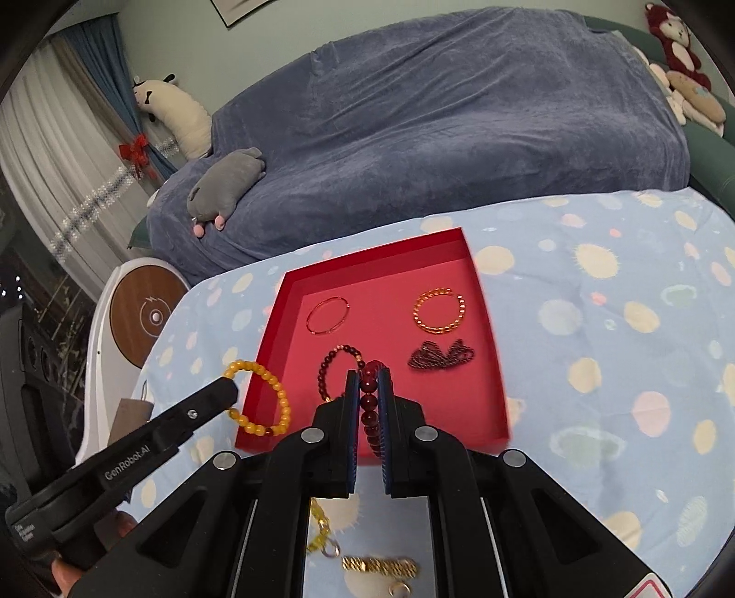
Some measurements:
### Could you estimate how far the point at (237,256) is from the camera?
1.004m

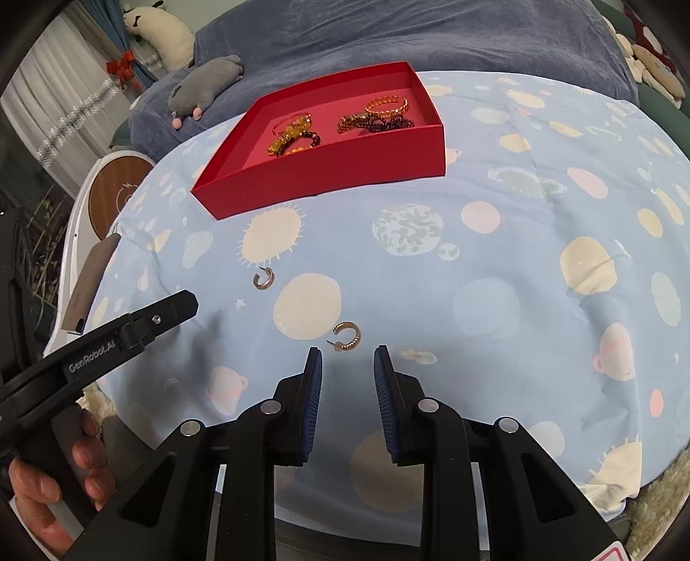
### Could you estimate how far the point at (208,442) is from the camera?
0.063m

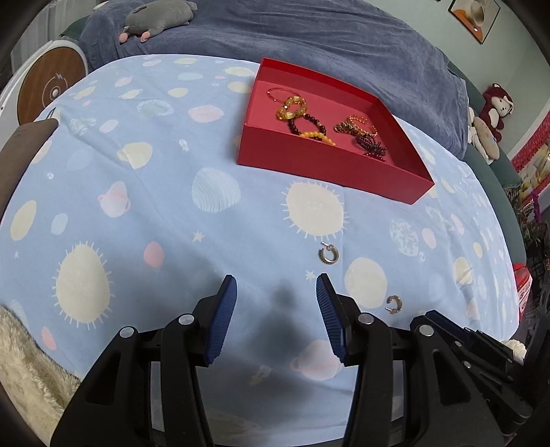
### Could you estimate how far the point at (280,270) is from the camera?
0.160m

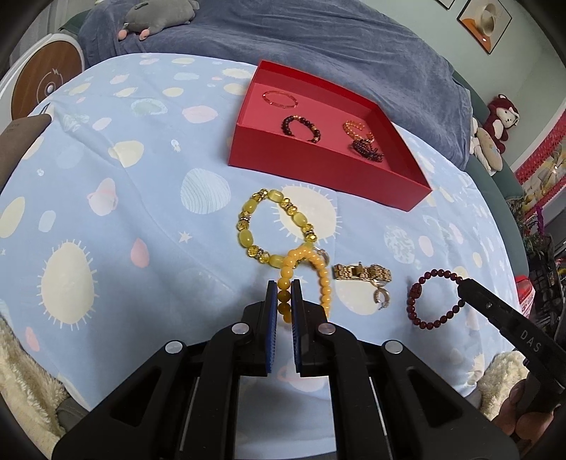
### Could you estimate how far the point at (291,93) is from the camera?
0.338m

